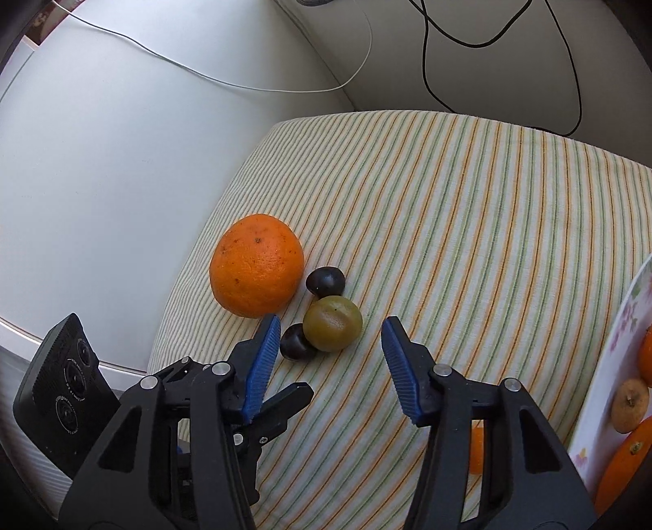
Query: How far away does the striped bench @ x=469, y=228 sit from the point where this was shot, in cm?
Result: 13.1
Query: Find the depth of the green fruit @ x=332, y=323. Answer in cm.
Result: 13.2
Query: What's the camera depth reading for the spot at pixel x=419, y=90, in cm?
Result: 32.5
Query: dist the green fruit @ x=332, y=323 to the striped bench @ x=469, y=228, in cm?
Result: 9.6
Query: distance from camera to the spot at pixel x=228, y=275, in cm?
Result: 14.8
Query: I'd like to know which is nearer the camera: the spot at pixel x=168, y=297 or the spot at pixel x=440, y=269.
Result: spot at pixel x=440, y=269
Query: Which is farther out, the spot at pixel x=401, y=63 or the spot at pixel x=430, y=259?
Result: spot at pixel x=401, y=63
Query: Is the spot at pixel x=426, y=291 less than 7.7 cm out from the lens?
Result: No.
